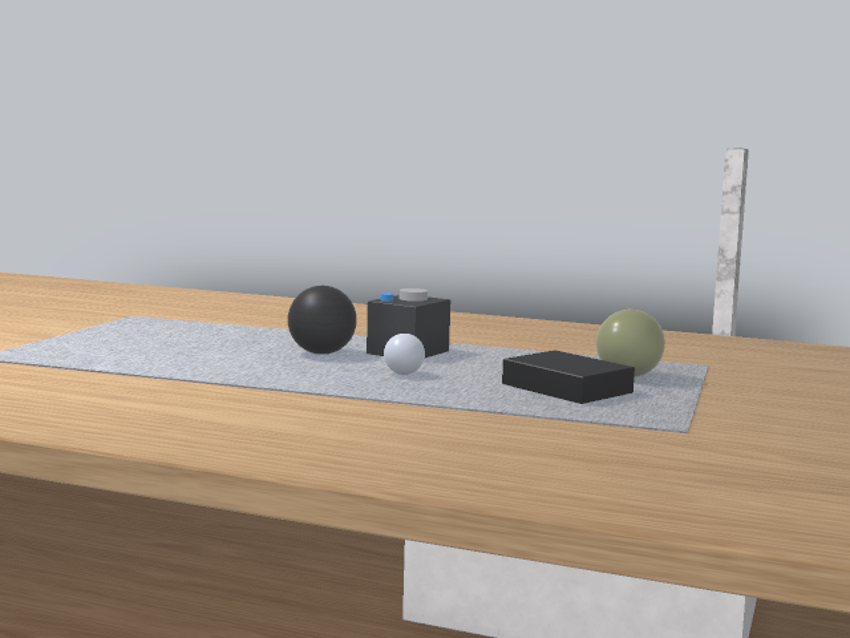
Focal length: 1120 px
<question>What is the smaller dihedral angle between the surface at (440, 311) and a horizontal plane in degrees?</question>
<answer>90 degrees</answer>
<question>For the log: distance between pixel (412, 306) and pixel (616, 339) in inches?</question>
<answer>8.3 inches</answer>
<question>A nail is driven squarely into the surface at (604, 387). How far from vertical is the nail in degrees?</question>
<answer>90 degrees</answer>
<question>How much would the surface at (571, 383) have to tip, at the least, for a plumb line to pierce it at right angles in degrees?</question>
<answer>89 degrees</answer>
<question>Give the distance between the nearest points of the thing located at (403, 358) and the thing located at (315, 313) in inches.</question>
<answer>2.7 inches</answer>
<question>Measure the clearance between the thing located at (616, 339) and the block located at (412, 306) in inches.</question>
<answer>6.7 inches</answer>
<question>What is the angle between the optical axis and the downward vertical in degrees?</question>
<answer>80 degrees</answer>
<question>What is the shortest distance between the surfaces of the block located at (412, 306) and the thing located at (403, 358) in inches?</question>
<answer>1.7 inches</answer>
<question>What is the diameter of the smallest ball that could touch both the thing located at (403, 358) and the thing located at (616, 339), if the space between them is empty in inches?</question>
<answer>6.7 inches</answer>
